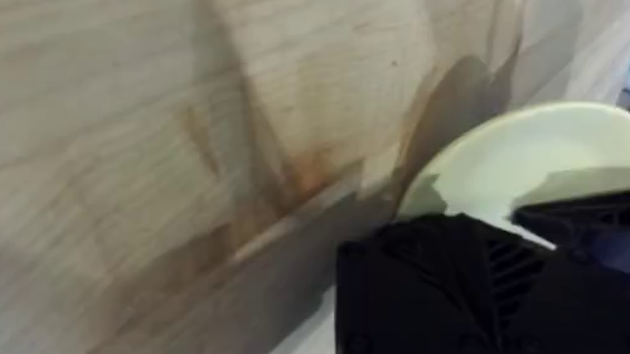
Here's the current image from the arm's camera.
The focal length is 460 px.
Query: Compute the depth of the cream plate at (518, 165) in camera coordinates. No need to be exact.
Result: It's 192 millimeters away.
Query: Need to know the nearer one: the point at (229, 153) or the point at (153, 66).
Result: It looks like the point at (153, 66) is nearer.
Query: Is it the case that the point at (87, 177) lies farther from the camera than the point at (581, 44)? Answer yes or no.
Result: No
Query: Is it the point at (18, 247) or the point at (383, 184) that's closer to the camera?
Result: That would be the point at (18, 247).
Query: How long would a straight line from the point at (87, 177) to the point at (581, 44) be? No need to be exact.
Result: Around 418 millimeters, point to point.
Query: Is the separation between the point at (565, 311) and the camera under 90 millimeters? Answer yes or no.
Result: No
